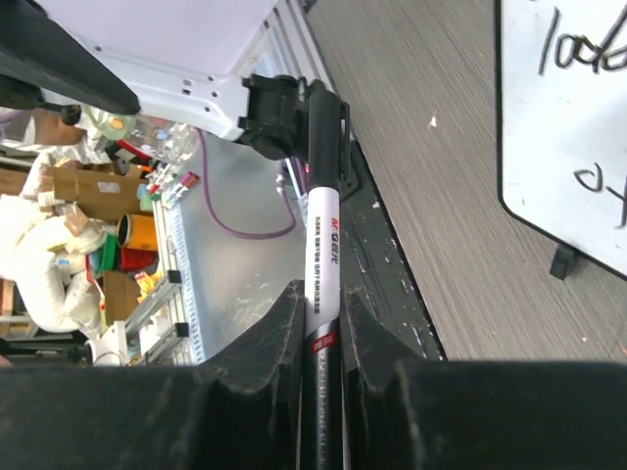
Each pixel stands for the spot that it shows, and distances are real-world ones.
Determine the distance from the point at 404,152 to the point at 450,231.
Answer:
Approximately 117 mm.
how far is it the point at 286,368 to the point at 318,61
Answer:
Approximately 624 mm.
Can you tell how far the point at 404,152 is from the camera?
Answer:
Approximately 503 mm.
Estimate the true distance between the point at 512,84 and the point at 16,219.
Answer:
Approximately 3700 mm.
